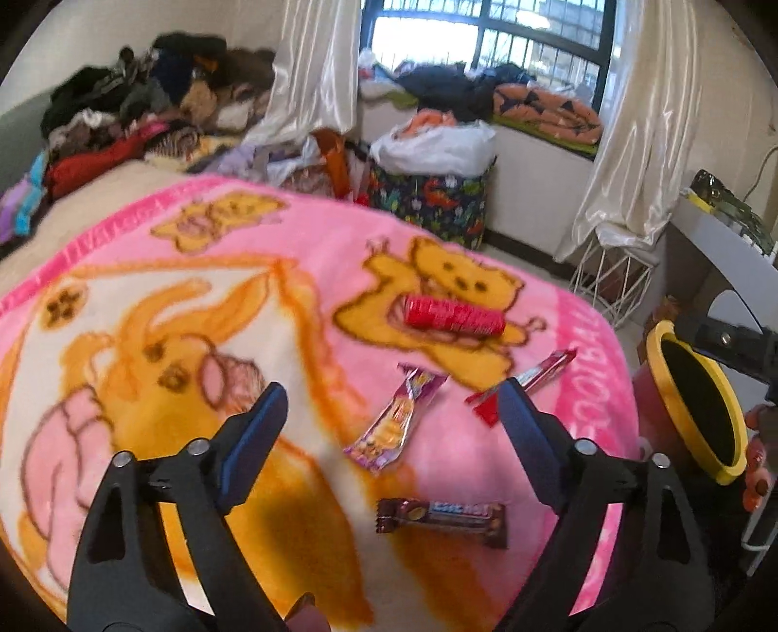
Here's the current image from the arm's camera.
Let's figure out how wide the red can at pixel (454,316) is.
2.8 centimeters

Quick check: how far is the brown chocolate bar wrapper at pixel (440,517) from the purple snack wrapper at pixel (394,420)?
6.6 centimeters

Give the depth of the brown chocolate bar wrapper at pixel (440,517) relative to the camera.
12.7 centimeters

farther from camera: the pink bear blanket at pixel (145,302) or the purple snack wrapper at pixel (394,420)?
the pink bear blanket

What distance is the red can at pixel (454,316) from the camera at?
25.6 centimeters

